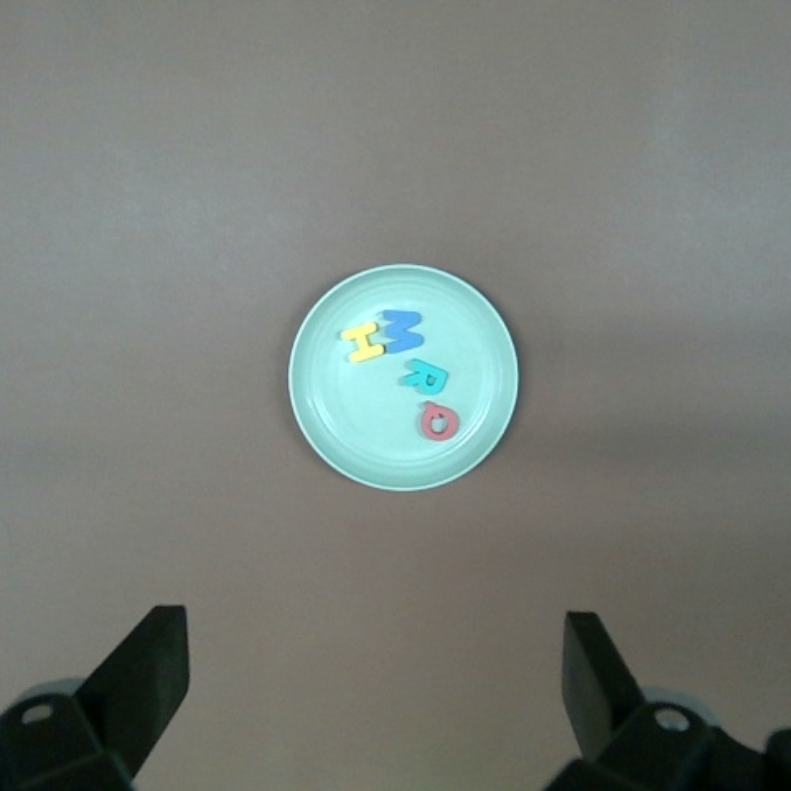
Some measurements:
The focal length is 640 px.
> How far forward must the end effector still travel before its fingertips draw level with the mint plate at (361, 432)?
42.5 cm
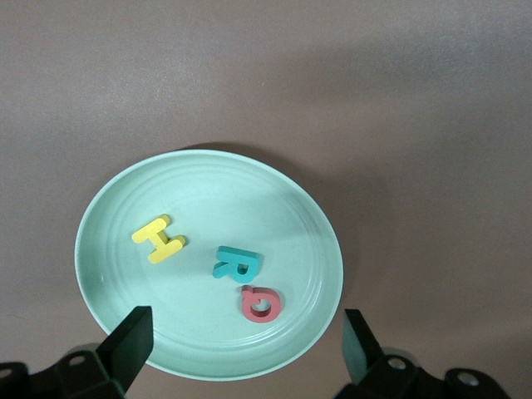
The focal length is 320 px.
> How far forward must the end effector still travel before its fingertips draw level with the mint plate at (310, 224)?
7.9 cm
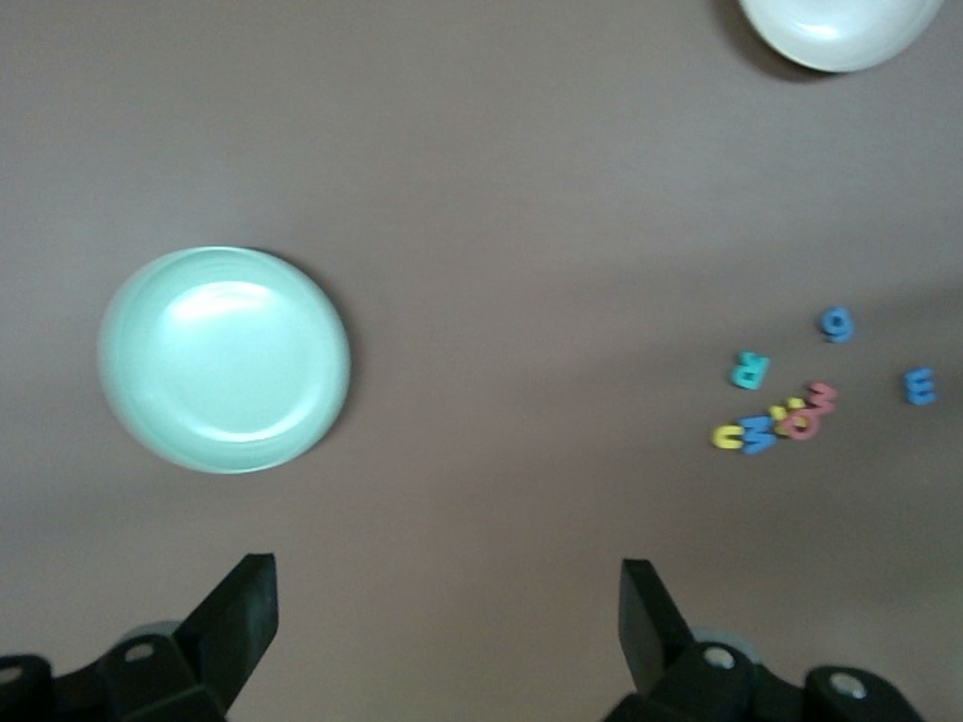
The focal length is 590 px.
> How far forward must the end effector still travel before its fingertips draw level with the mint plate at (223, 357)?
36.0 cm
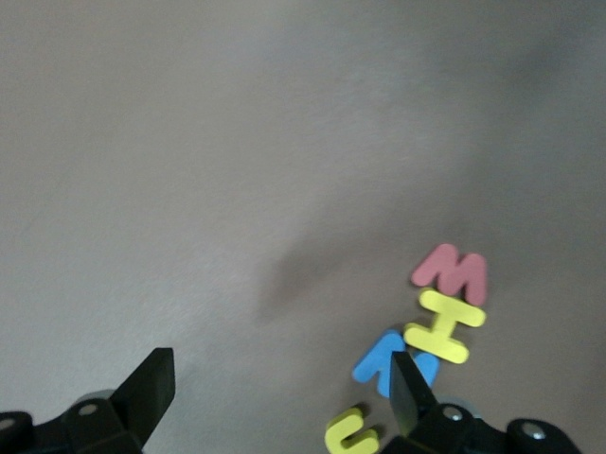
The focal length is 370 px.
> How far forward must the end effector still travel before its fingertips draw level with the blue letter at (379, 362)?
2.0 cm
